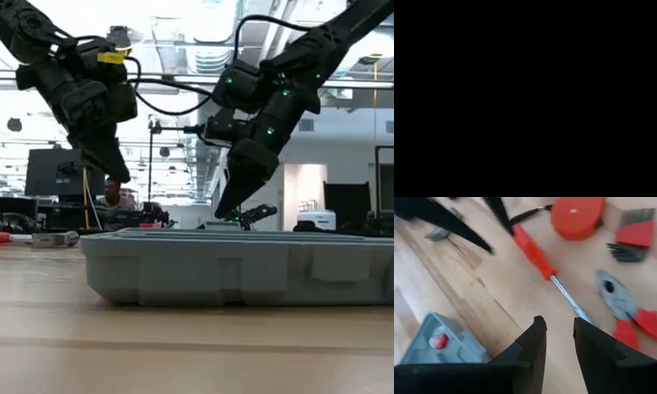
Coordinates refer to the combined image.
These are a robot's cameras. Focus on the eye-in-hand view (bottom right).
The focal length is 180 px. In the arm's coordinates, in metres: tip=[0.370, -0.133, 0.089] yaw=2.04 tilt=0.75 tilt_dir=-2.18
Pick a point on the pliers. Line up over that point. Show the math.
Pliers: pixel (633, 314)
Where the gripper would land: (588, 335)
Offset right in the image ~ 0.045 m
Offset up in the image ~ 0.015 m
Image right, in the arm's axes = (cos(yaw), sin(yaw)) = (cos(2.04), sin(2.04)) = (-0.452, 0.892)
Image up, in the arm's axes = (-sin(yaw), cos(yaw)) = (-0.892, -0.452)
Move = offset right * image right + offset up * image up = 0.045 * (-0.452, 0.892) + 0.015 * (-0.892, -0.452) = (-0.034, 0.033) m
Goal = tip + move = (0.370, -0.133) + (-0.034, 0.033) = (0.336, -0.100) m
Length of the move = sqrt((-0.034)**2 + 0.033**2) = 0.047 m
Lined up before the move (within 0.02 m)? 0.047 >= 0.02, so no
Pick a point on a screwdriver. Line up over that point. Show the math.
Screwdriver: pixel (535, 252)
Where the gripper would land: (588, 335)
Offset right in the image ~ -0.049 m
Offset up in the image ~ 0.094 m
Image right, in the arm's axes = (cos(yaw), sin(yaw)) = (cos(2.04), sin(2.04)) = (-0.452, 0.892)
Image up, in the arm's axes = (-sin(yaw), cos(yaw)) = (-0.892, -0.452)
Move = offset right * image right + offset up * image up = -0.049 * (-0.452, 0.892) + 0.094 * (-0.892, -0.452) = (-0.062, -0.086) m
Goal = tip + move = (0.370, -0.133) + (-0.062, -0.086) = (0.308, -0.219) m
Length of the move = sqrt((-0.062)**2 + (-0.086)**2) = 0.106 m
Lined up before the move (within 0.02 m)? 0.106 >= 0.02, so no
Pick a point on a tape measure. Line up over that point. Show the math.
Tape measure: pixel (578, 216)
Where the gripper would land: (588, 335)
Offset right in the image ~ 0.003 m
Offset up in the image ~ 0.126 m
Image right, in the arm's axes = (cos(yaw), sin(yaw)) = (cos(2.04), sin(2.04)) = (-0.452, 0.892)
Image up, in the arm's axes = (-sin(yaw), cos(yaw)) = (-0.892, -0.452)
Move = offset right * image right + offset up * image up = 0.003 * (-0.452, 0.892) + 0.126 * (-0.892, -0.452) = (-0.114, -0.054) m
Goal = tip + move = (0.370, -0.133) + (-0.114, -0.054) = (0.256, -0.187) m
Length of the move = sqrt((-0.114)**2 + (-0.054)**2) = 0.126 m
Lined up before the move (within 0.02 m)? 0.126 >= 0.02, so no
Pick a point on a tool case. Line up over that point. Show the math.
Tool case: pixel (442, 341)
Where the gripper would land: (588, 335)
Offset right in the image ~ -0.199 m
Offset up in the image ~ -0.006 m
Image right, in the arm's axes = (cos(yaw), sin(yaw)) = (cos(2.04), sin(2.04)) = (-0.452, 0.892)
Image up, in the arm's axes = (-sin(yaw), cos(yaw)) = (-0.892, -0.452)
Move = offset right * image right + offset up * image up = -0.199 * (-0.452, 0.892) + (-0.006) * (-0.892, -0.452) = (0.095, -0.175) m
Goal = tip + move = (0.370, -0.133) + (0.095, -0.175) = (0.465, -0.308) m
Length of the move = sqrt(0.095**2 + (-0.175)**2) = 0.199 m
Lined up before the move (within 0.02 m)? 0.199 >= 0.02, so no
